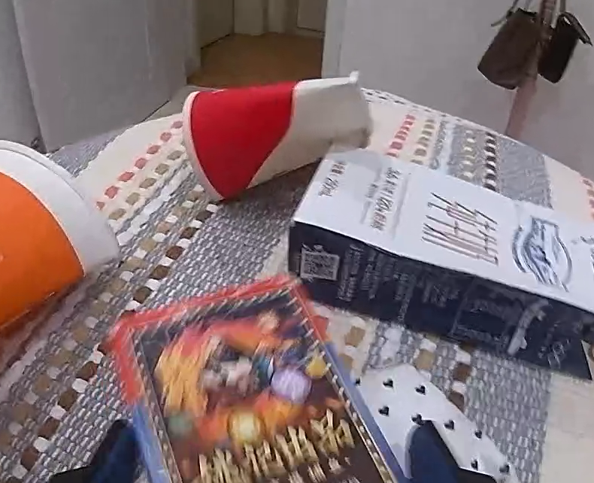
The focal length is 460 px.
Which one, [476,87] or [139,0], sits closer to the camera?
[476,87]

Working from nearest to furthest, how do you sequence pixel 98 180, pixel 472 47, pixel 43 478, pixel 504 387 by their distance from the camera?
pixel 43 478
pixel 504 387
pixel 98 180
pixel 472 47

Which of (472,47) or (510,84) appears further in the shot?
(472,47)

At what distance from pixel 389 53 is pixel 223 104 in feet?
5.124

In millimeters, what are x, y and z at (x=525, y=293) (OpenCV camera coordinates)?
(77, 15, 142)

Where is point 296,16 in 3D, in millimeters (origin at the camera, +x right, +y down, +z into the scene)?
(11, -1609, 3020)

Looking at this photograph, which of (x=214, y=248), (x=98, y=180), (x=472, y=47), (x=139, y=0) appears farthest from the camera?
(x=139, y=0)

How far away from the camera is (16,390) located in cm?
14.0

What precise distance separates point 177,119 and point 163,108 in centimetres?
189.8

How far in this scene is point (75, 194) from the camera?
6.00 inches

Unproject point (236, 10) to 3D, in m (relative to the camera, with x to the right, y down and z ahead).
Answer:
(-0.394, -1.613, 2.916)

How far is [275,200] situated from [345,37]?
1568mm

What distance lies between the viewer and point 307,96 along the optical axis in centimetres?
16.4

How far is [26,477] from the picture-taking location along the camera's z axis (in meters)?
0.116

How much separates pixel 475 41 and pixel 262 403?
5.275ft

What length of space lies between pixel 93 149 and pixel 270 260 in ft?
0.465

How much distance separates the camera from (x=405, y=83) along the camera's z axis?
1.609 metres

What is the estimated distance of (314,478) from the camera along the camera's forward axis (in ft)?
0.317

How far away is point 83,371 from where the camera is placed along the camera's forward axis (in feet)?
0.485

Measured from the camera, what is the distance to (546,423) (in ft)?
0.461

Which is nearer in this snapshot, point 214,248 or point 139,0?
point 214,248

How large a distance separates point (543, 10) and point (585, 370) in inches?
50.04

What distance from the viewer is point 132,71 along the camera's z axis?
69.12 inches
